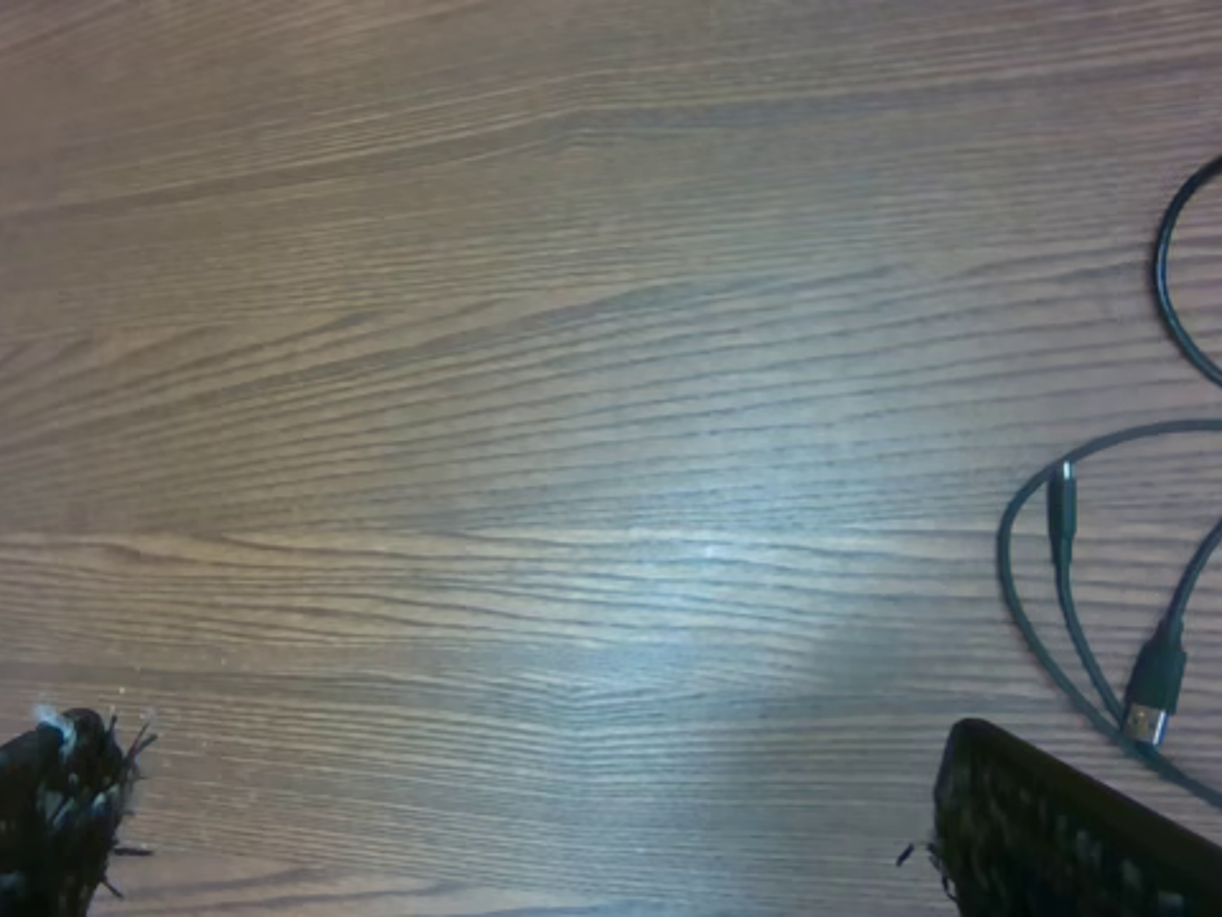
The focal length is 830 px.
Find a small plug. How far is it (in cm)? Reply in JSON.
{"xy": [1162, 663], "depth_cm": 32.0}
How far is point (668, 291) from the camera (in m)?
0.405
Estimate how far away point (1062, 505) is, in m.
0.339
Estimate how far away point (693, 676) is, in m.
0.368
